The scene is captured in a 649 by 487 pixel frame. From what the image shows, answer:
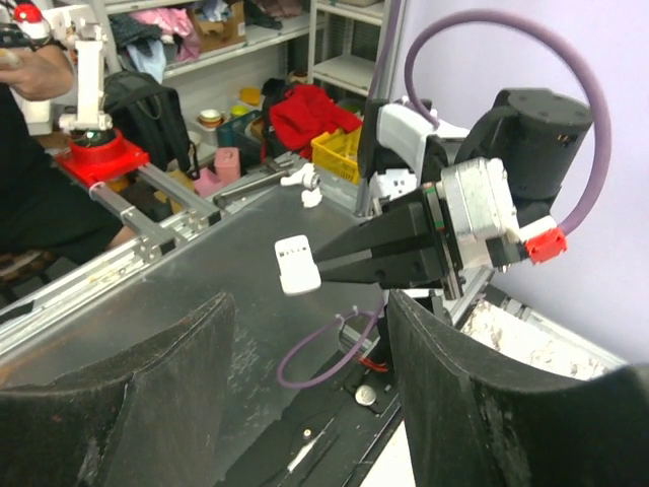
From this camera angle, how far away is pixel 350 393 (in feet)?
1.925

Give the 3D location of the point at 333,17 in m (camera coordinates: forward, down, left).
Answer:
(2.663, -1.543, -0.037)

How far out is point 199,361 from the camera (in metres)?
0.100

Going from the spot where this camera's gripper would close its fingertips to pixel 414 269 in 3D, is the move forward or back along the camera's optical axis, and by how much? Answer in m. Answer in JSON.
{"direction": "forward", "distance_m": 0.114}

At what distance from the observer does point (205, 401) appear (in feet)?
0.343

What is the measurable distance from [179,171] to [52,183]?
3.202 feet

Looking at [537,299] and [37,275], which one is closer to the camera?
[537,299]

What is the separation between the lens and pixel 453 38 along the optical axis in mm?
600

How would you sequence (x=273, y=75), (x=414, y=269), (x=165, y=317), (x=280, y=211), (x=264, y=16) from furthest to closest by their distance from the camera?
(x=273, y=75)
(x=264, y=16)
(x=280, y=211)
(x=165, y=317)
(x=414, y=269)

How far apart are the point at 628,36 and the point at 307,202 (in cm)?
60.5

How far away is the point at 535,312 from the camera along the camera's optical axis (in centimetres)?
74.2

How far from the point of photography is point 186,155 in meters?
1.850

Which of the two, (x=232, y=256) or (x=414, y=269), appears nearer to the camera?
(x=414, y=269)

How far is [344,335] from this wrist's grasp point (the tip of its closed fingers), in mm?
525

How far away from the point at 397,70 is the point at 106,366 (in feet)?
2.299

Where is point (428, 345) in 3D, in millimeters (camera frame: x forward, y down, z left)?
(90, 22, -23)

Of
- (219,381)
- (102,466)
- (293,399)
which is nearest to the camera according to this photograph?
(102,466)

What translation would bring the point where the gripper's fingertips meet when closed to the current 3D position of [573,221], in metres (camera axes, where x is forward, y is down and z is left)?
(0.055, -0.032, -0.133)

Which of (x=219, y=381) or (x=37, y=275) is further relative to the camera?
(x=37, y=275)

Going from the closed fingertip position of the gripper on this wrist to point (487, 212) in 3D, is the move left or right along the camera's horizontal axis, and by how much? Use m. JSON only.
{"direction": "right", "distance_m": 0.087}

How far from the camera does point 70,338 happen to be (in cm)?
63.2

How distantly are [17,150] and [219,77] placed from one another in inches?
77.52

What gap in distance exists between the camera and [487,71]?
594 millimetres

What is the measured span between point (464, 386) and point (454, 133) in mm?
394

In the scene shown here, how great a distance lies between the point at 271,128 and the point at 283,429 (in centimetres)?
185.1

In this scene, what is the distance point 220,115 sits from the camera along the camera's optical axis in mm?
2431

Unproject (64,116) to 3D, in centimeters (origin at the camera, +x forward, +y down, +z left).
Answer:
(86.3, -28.6, 57.8)
